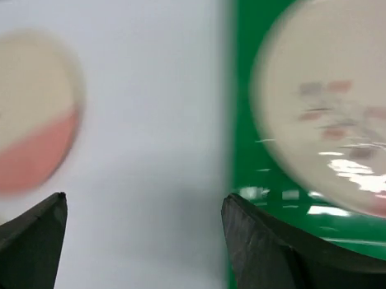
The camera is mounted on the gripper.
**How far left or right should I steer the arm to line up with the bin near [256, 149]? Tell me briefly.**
Looks like 9.9 cm to the right.

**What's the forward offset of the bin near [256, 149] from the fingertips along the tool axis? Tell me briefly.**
11.1 cm along the approach axis.

